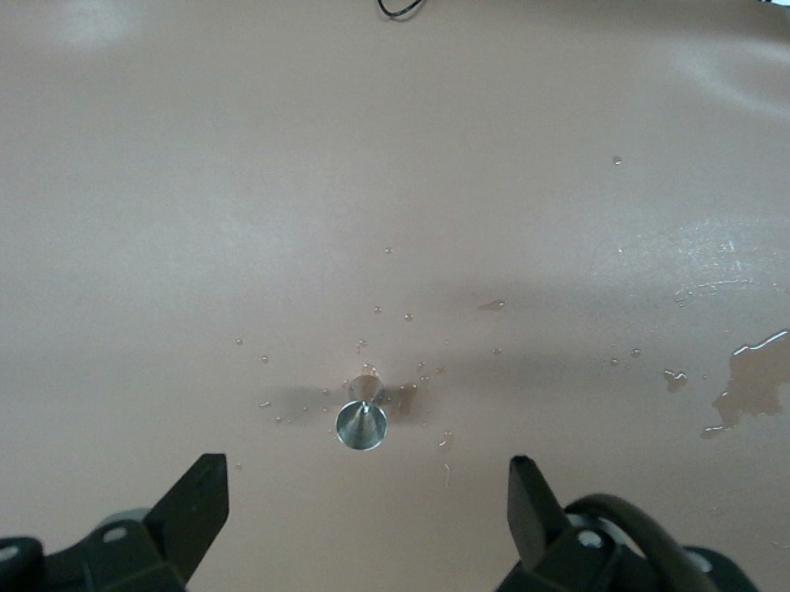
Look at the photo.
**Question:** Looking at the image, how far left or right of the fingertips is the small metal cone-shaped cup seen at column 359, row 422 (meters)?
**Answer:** 0.027 m left

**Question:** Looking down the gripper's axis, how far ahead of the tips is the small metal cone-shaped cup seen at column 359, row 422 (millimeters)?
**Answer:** around 286 mm

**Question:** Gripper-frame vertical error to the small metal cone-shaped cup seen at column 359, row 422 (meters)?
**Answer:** 0.079 m down

